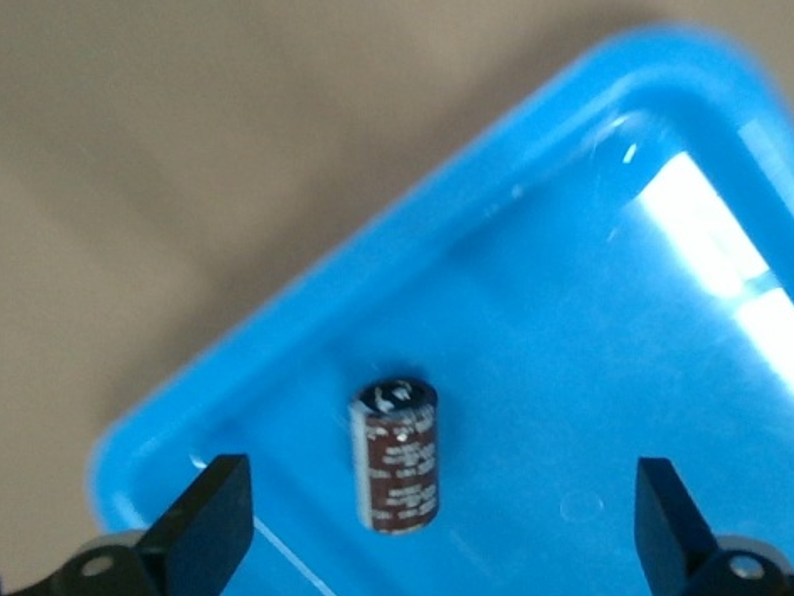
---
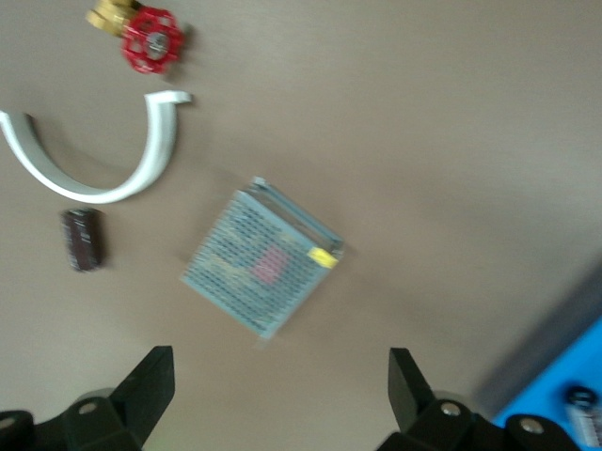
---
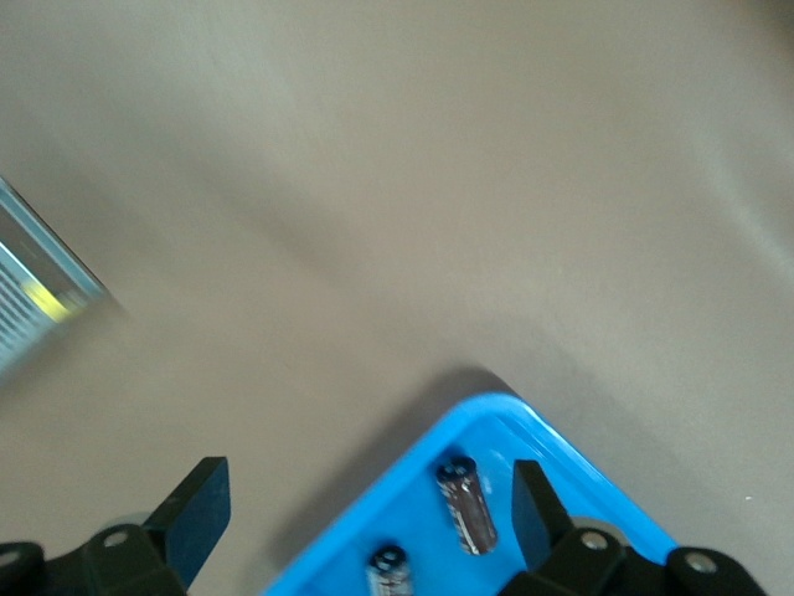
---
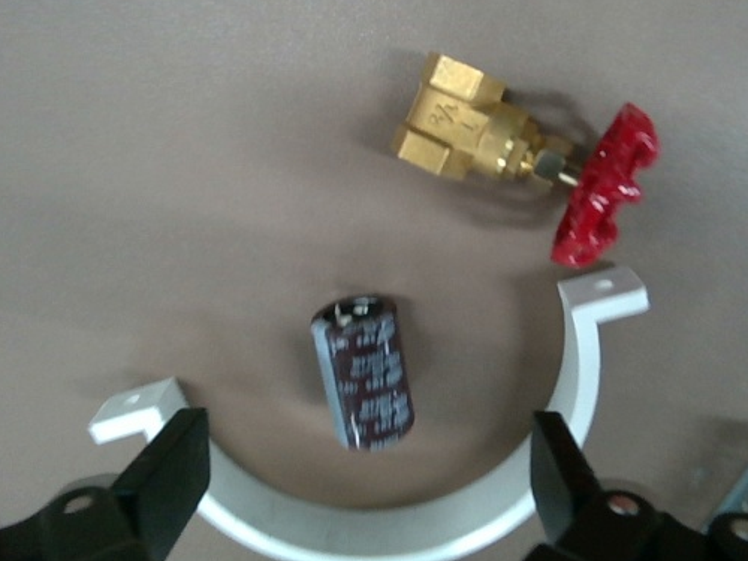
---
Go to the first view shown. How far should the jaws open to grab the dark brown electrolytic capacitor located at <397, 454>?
About 2.8 centimetres.

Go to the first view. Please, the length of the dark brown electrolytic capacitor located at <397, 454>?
About 5.2 centimetres.

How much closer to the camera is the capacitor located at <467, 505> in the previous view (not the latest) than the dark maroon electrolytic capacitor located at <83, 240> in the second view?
5.1 centimetres.

